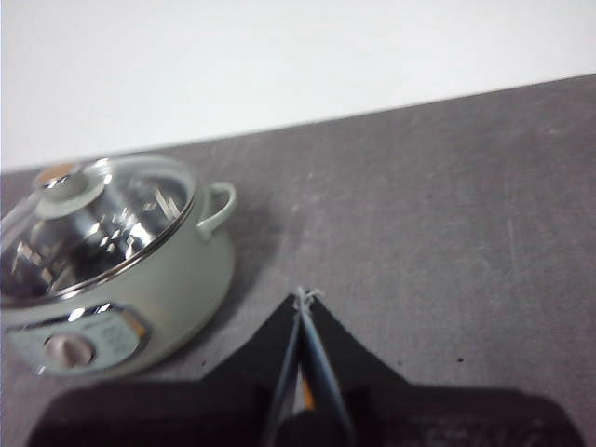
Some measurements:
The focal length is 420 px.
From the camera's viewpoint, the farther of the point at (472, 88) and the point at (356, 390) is the point at (472, 88).
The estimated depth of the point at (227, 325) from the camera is 460 millimeters.
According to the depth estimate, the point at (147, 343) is 392 millimeters from the camera.
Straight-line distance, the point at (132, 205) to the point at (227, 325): 191 millimeters.
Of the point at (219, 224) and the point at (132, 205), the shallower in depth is the point at (219, 224).
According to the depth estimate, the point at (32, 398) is 439 millimeters from the camera.
